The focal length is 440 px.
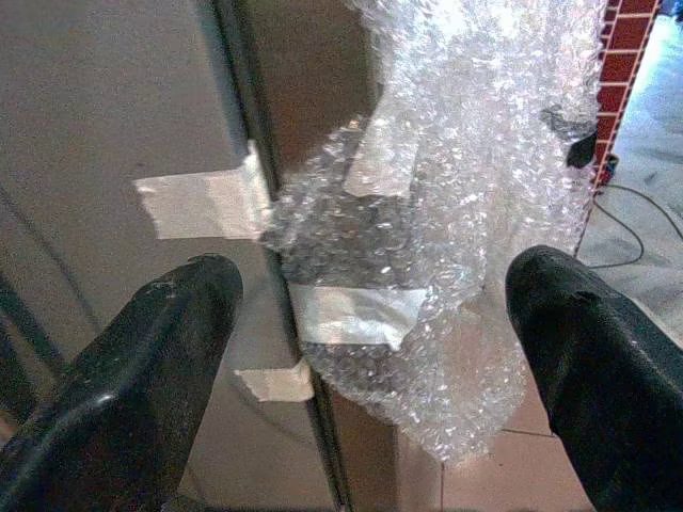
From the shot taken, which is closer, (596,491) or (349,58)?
(596,491)

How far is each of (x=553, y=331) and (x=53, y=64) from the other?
221mm

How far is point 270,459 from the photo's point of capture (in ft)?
1.353

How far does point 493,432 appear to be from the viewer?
0.368m

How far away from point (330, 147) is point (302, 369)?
0.555 ft

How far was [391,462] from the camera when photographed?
0.367 meters

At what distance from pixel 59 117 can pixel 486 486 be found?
913 mm

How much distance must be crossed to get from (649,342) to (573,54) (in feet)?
0.698

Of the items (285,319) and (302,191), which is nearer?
(302,191)

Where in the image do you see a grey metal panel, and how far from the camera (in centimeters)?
(117, 118), 20.0 centimeters

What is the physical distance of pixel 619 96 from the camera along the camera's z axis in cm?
72.4

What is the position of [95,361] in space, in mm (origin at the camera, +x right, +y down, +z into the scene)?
(-35, 15, 61)

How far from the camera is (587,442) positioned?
6.9 centimetres

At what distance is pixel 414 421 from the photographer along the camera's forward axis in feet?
0.905

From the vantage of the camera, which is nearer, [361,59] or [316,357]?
[361,59]

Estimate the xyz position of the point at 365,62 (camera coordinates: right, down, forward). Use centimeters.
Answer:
(0.8, -7.0, 16.0)

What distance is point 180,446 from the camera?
2.84 inches

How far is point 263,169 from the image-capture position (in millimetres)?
203
